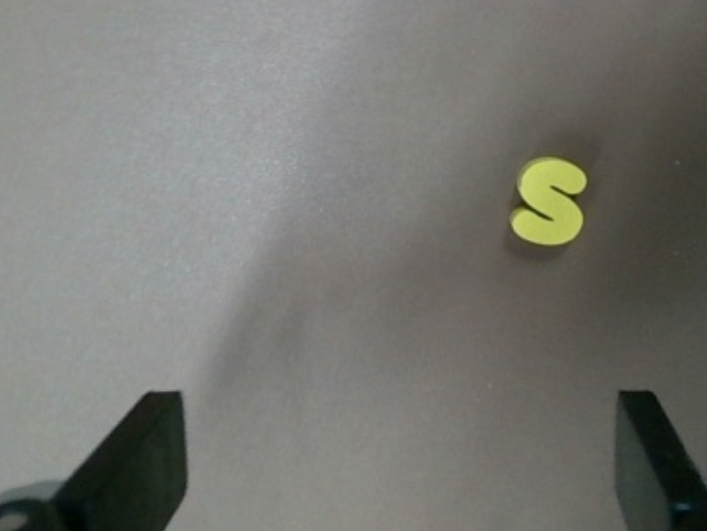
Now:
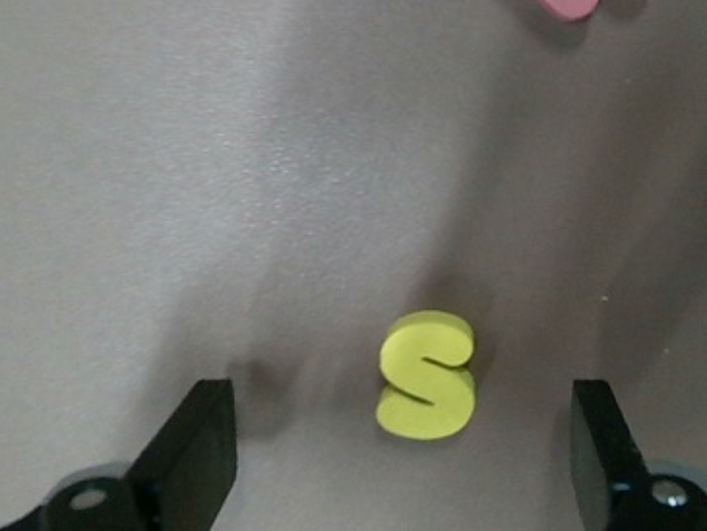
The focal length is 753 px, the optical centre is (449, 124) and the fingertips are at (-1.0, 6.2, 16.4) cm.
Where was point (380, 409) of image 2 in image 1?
[515, 220]
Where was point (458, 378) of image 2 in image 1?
[573, 203]
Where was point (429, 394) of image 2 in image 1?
[551, 212]
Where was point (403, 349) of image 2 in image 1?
[537, 179]
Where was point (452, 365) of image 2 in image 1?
[570, 193]
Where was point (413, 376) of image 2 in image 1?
[542, 199]
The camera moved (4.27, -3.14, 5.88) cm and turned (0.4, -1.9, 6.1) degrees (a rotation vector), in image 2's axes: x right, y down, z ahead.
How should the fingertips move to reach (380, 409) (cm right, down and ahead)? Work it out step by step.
Match in image 1: (515, 220)
Lens distortion: small
Corrected for the turn = (515, 220) rotated by (-0.4, 1.9, -6.1) degrees = (550, 217)
Parallax in y = 217 − 409 = -192 px
Pixels from centre = 217 − 124 = 93 px
Depth = (focal length × move down − pixels from centre × move ahead) ÷ parallax = (753 × (-3.14) − 93 × 5.88) ÷ (-192) = (-2364.42 − 546.84) ÷ (-192) = -2911.26 ÷ (-192) = 15.2 cm
Right of the camera = (x − centre x) × depth ÷ focal length = (380 − 449) × 15.2 ÷ 753 = -1.4 cm
Down from the camera = (y − centre y) × depth ÷ focal length = (409 − 124) × 15.2 ÷ 753 = 5.8 cm
Offset = (right, down, depth) − fingertips = (-1.4, 5.8, 15.2) − (-1.0, 6.2, 16.4) = (-0.4, -0.4, -1.2) cm
If I closed now, would that point be between the fingertips? yes
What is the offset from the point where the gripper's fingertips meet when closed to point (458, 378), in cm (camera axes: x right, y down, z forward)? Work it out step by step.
Match in image 1: (573, 203)
Lens distortion: small
Corrected for the turn = (573, 203) rotated by (-0.4, 1.9, -6.1) degrees = (607, 194)
Parallax in y = 194 − 378 = -184 px
Pixels from centre = 194 − 124 = 70 px
Depth = (focal length × move down − pixels from centre × move ahead) ÷ parallax = (753 × (-3.14) − 70 × 5.88) ÷ (-184) = (-2364.42 − 411.6) ÷ (-184) = -2776.02 ÷ (-184) = 15.1 cm
Right of the camera = (x − centre x) × depth ÷ focal length = (458 − 449) × 15.1 ÷ 753 = 0.2 cm
Down from the camera = (y − centre y) × depth ÷ focal length = (378 − 124) × 15.1 ÷ 753 = 5.1 cm
Offset = (right, down, depth) − fingertips = (0.2, 5.1, 15.1) − (-1.0, 6.2, 16.4) = (1.2, -1.1, -1.3) cm
If I closed now, would that point be between the fingertips? maybe
